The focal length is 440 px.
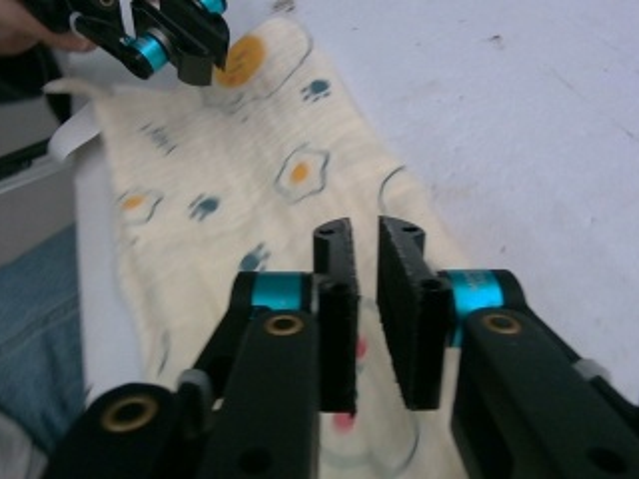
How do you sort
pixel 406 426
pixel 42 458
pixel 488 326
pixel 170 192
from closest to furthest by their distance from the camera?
1. pixel 488 326
2. pixel 406 426
3. pixel 170 192
4. pixel 42 458

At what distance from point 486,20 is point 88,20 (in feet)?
0.703

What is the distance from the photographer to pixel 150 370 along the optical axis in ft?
0.590

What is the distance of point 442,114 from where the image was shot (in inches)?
8.75

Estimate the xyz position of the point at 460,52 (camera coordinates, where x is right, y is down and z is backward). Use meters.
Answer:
(0.080, -0.106, -0.246)

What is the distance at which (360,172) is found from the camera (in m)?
0.213

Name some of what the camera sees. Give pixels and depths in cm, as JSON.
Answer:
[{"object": "cloth", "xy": [226, 200], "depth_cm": 22.3}]

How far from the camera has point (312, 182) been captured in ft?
0.710

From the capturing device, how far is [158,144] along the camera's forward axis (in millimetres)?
259

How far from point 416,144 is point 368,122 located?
31mm

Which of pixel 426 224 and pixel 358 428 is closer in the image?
pixel 358 428

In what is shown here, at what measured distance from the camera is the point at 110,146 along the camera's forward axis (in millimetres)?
253

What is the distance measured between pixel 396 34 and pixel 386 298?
0.223 metres

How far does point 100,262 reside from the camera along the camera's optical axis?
22.0cm

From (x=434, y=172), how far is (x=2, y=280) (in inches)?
12.88

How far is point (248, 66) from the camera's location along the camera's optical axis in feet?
0.930

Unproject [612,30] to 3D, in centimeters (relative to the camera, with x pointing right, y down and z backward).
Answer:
(15.6, -11.1, -22.9)

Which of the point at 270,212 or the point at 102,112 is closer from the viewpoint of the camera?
the point at 270,212
